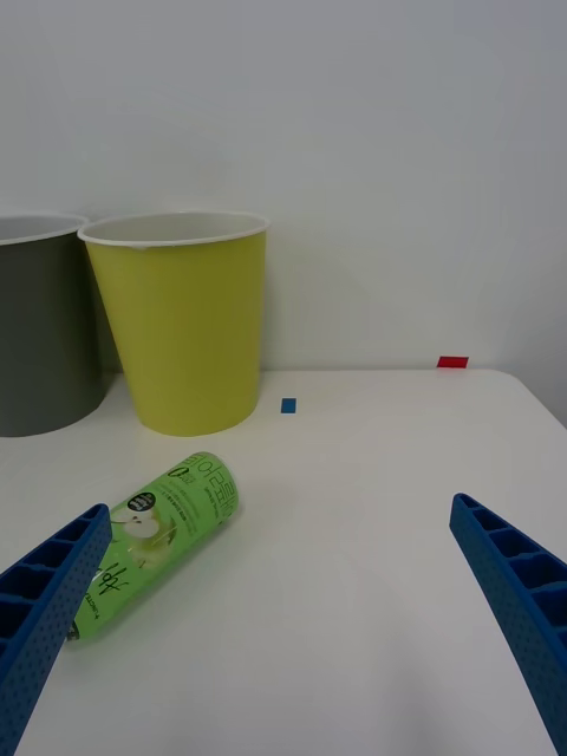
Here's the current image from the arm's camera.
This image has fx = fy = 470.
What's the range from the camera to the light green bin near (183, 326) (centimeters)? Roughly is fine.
Roughly 47 cm from the viewpoint.
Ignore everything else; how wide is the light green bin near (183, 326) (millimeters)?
Around 168 mm across.
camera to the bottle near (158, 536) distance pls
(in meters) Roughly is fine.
I'd say 0.34 m.
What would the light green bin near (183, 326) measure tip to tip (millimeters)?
Looks like 276 mm.
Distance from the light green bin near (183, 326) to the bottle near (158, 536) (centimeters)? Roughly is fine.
I'd say 21 cm.
